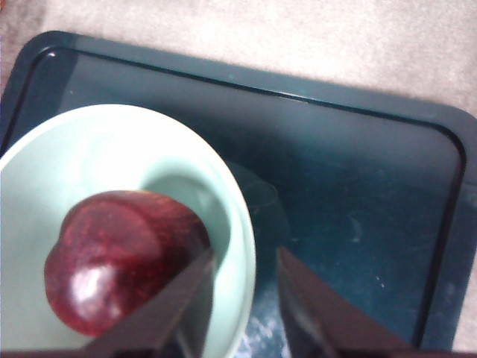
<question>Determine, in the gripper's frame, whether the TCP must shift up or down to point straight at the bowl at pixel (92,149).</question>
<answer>up</answer>
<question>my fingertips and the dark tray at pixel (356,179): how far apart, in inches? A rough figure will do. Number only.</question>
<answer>3</answer>
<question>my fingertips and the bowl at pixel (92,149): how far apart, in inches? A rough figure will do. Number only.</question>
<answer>3</answer>
